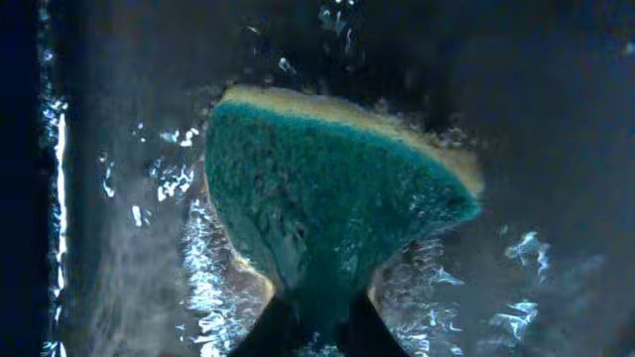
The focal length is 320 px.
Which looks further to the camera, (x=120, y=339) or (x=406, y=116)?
(x=120, y=339)

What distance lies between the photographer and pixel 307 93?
80 mm

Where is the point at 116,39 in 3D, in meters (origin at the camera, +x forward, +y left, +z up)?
(0.078, 0.050, 0.034)

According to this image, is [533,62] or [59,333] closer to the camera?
[533,62]

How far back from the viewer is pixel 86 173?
9.0 cm

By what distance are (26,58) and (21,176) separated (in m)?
0.03

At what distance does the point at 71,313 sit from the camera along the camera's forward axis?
0.350ft

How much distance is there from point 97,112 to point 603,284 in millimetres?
153

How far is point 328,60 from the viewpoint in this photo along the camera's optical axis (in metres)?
0.08

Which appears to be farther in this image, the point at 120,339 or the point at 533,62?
the point at 120,339

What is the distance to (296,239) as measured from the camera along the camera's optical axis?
0.252 ft

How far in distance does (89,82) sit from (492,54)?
0.10 meters

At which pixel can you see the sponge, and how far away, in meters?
[327, 198], 0.074 meters

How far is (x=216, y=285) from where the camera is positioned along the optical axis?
10.2 cm

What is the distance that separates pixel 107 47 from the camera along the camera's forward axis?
0.08m

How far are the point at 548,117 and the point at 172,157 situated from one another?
0.10 meters

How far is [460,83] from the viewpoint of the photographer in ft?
0.26

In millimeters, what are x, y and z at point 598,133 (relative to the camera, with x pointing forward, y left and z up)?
(82, -71, 12)
